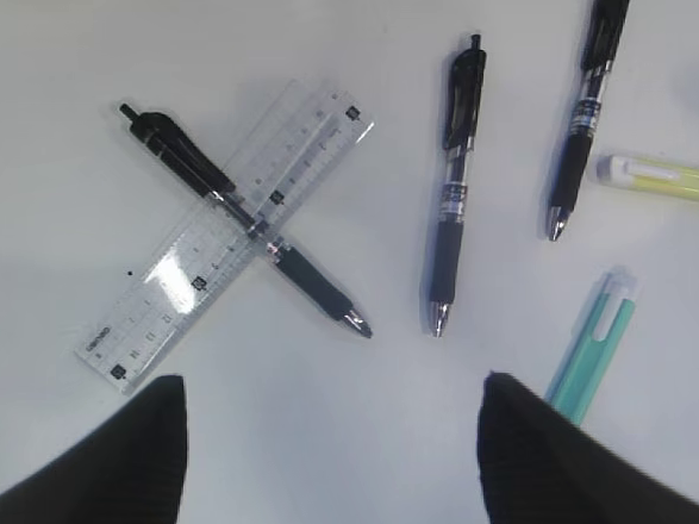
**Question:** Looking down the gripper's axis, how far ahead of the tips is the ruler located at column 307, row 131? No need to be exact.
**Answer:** Something like 7in.

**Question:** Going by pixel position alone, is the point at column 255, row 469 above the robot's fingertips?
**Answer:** No.

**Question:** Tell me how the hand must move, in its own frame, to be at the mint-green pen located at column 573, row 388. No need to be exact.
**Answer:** Move the gripper 5in to the right, 3in down and 6in forward.

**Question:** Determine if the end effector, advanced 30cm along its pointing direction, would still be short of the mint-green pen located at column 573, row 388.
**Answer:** No

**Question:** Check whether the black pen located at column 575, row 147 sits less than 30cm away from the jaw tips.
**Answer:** Yes

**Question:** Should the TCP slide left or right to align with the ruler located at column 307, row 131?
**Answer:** Easy: left.

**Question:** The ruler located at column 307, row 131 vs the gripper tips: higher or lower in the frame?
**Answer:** In the frame, the ruler located at column 307, row 131 appears higher than the gripper tips.

